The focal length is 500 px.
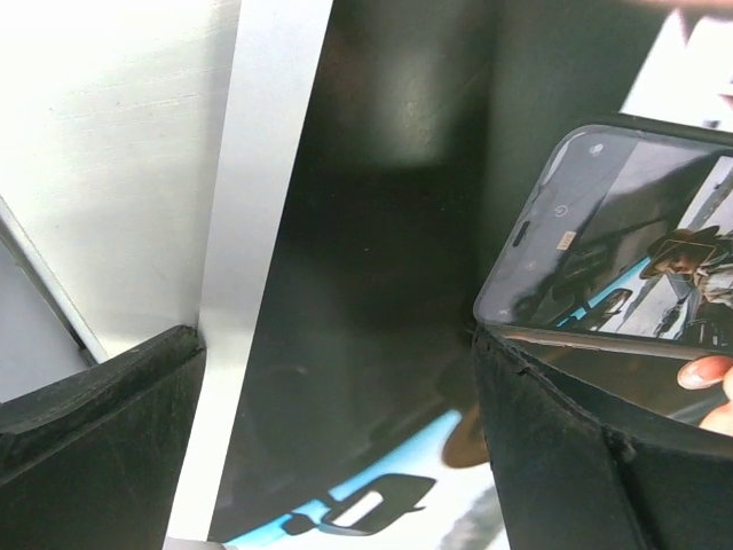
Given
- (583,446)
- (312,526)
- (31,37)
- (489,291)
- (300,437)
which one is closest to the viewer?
(583,446)

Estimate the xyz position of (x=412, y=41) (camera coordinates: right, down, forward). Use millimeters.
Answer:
(9, -47, 101)

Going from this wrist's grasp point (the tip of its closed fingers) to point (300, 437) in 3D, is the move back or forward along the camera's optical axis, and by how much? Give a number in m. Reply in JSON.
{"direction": "forward", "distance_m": 0.032}

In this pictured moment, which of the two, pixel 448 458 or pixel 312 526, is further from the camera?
pixel 312 526

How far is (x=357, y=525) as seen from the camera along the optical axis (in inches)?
8.74

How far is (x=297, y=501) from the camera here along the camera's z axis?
8.17 inches

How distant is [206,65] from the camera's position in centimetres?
10.2

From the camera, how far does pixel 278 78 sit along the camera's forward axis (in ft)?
0.341

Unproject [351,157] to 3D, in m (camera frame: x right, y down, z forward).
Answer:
(-0.004, -0.027, 0.116)

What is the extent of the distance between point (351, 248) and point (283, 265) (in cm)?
1.9

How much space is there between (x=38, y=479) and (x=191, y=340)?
0.219ft

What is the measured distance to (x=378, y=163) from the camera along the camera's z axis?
11.7 centimetres

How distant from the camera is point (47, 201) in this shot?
11.9cm

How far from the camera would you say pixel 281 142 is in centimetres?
11.3

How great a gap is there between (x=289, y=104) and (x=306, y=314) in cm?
6.1

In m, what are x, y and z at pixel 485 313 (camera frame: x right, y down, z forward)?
(0.035, 0.011, 0.149)

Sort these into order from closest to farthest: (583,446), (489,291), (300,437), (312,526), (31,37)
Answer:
(583,446), (31,37), (489,291), (300,437), (312,526)

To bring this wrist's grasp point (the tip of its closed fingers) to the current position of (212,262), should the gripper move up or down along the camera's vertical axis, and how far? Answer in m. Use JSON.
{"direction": "up", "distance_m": 0.022}

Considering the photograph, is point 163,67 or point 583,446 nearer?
point 583,446

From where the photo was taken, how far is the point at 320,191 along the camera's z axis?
12.1 centimetres

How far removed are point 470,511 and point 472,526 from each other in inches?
0.52

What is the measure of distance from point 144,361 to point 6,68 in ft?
0.223

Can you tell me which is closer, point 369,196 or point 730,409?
point 369,196

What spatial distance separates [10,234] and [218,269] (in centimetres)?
9.9

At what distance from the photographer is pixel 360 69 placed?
0.104 m

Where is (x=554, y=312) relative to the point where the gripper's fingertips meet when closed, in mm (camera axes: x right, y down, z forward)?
(66, -8, 1)

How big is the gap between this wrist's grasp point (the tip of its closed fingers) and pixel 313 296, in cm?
1.6
